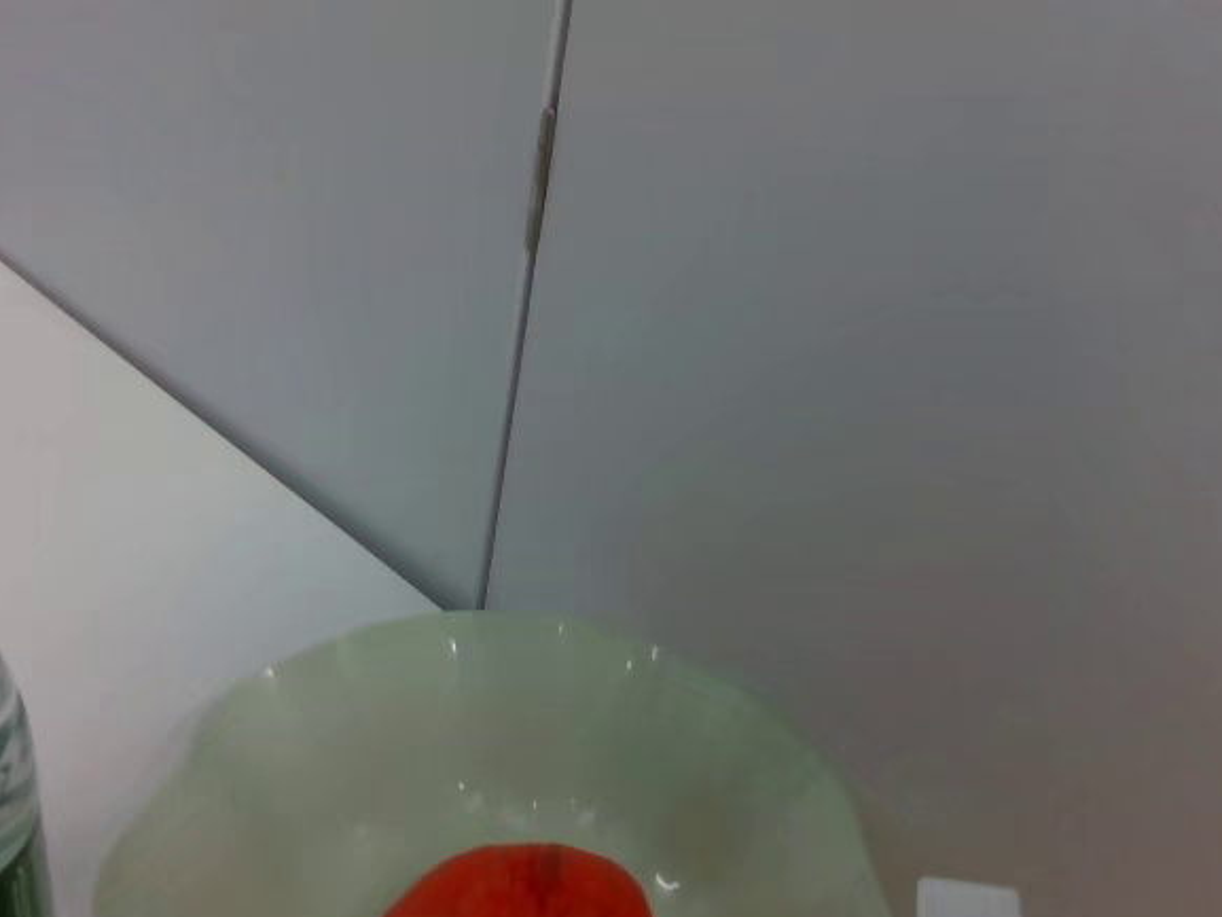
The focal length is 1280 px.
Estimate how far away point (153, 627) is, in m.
0.488
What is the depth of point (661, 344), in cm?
40.4
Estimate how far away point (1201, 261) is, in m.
0.291
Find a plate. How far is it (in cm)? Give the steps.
Pixel: (242, 765)
Opposite edges: (140, 814), (854, 814)
Apparent size = 854 - 140 = 714 px
Physical size ≈ 20.8 cm
Distance = focal length × physical size / apparent size = 1280 × 20.8 / 714 = 37.3 cm
